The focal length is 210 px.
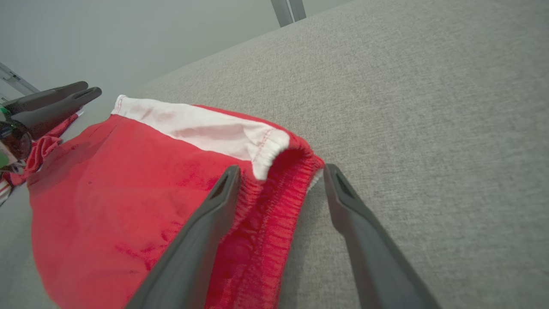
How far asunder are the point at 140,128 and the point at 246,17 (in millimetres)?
482

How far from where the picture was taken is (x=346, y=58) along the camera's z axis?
18.5 cm

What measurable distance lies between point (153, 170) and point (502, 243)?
0.218 metres

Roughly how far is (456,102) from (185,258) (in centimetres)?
16.1

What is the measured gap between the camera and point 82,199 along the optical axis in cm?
19.3

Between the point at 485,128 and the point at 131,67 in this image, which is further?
the point at 131,67

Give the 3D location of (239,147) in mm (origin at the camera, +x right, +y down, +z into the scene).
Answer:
(-23, -4, 144)

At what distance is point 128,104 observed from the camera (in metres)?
0.262

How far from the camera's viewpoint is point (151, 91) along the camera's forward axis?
0.331m

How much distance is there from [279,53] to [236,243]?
0.210 metres

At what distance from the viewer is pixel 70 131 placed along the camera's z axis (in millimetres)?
393

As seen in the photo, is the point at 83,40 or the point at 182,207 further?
the point at 83,40

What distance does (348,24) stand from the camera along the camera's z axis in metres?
0.223

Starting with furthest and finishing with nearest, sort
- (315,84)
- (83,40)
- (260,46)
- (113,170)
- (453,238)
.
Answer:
(83,40) → (260,46) → (113,170) → (315,84) → (453,238)

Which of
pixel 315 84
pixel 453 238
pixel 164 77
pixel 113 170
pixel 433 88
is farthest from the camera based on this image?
pixel 164 77

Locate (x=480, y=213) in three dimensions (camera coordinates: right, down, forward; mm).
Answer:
(92, 27, 90)

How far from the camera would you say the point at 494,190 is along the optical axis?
9.3 cm

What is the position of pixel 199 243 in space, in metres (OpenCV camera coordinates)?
(-0.024, 0.029, 0.067)

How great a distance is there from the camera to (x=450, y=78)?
13.4cm

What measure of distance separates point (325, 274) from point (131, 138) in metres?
0.231

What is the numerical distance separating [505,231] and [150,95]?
1.298 ft

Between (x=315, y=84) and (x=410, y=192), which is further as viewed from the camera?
(x=315, y=84)

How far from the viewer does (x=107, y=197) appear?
179 mm
